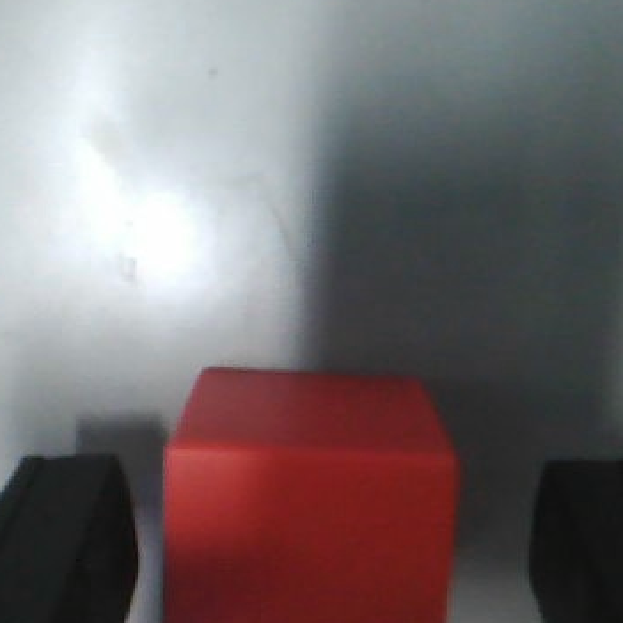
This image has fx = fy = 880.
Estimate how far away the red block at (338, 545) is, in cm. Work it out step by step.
Physical size ≈ 3.7 cm
Edge pixels: (166, 540), (452, 549)
Size in pixels = √((452 − 166)² + (549 − 540)²) = 286 px
Distance = focal length × physical size / size in pixels = 880 × 3.7 / 286 = 11.4 cm
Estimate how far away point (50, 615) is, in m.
0.09
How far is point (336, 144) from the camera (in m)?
0.14
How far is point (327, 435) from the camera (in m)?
0.12
